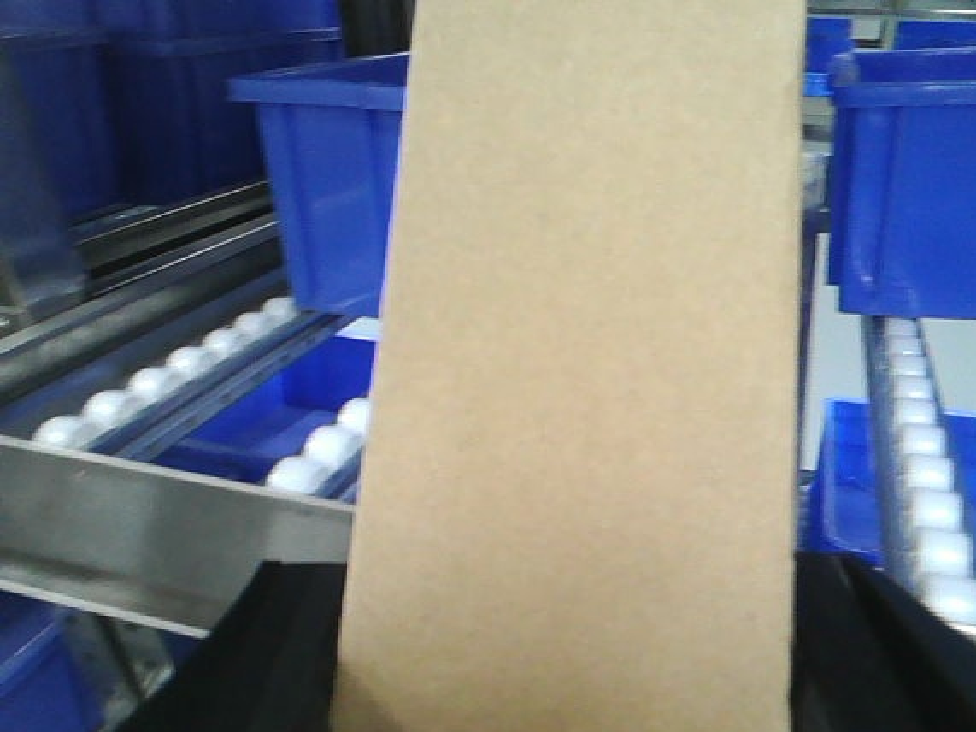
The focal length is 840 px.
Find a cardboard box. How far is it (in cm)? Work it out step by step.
Position in the image: (580, 394)
Edges: (374, 406), (795, 415)
Apparent span = sqrt((795 - 374)^2 + (415 - 406)^2) = 421 px
True span: about 4.8 cm
Depth = focal length * true span / apparent span = 840 * 4.8 / 421 = 9.6 cm
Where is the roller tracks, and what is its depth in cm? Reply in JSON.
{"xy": [922, 495], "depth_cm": 45.0}
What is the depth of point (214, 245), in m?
0.824
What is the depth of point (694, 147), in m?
0.100
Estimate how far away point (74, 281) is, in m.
0.606
